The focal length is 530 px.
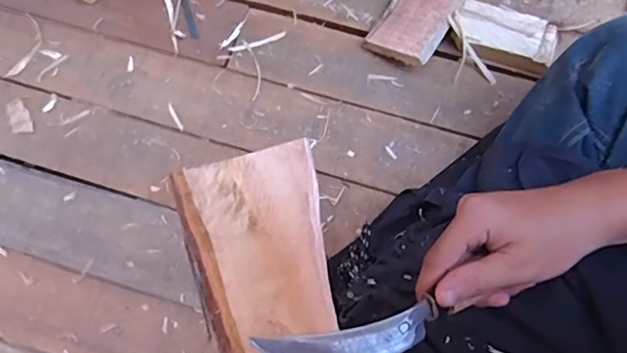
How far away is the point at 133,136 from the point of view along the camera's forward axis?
63.7 centimetres

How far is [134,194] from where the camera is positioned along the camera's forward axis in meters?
0.621

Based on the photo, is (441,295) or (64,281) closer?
(441,295)

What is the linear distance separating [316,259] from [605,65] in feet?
0.917

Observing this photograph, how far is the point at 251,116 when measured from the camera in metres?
0.623

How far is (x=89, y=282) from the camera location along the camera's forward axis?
61.1 cm

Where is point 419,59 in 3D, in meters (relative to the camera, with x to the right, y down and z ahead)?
(0.118, -0.129, 0.566)

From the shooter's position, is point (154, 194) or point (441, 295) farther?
point (154, 194)

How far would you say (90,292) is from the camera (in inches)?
23.97

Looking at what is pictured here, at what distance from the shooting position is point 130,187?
0.624 meters

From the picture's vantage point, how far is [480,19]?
573mm

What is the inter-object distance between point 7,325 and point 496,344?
20.73 inches

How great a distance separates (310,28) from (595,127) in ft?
1.169

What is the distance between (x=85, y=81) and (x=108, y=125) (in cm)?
6.5

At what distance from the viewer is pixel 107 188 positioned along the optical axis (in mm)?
625

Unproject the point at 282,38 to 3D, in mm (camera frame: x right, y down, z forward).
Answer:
(-35, -167, 635)

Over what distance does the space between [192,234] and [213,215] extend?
0.018m

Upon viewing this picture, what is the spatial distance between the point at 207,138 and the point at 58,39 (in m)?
0.233

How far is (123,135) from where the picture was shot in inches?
25.10

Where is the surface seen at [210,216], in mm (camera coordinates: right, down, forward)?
(-61, 24, 323)
